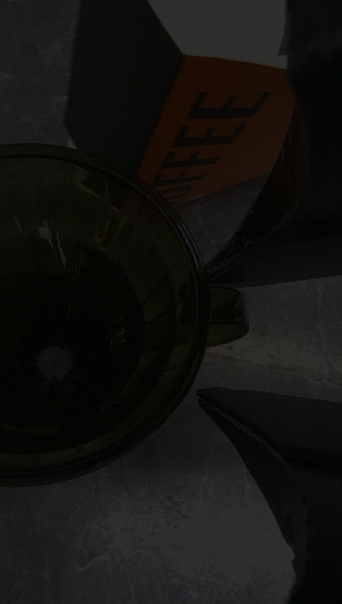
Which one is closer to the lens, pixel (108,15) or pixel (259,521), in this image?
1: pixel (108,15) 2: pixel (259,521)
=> 1: pixel (108,15)
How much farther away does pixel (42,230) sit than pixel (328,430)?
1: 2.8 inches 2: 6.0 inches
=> 1: 2.8 inches
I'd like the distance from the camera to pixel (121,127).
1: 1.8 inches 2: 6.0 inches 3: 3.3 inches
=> 2: 6.0 inches
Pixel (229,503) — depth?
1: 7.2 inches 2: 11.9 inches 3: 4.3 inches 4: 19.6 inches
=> 1: 7.2 inches
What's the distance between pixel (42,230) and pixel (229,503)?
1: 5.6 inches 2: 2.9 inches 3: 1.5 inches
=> 1: 5.6 inches
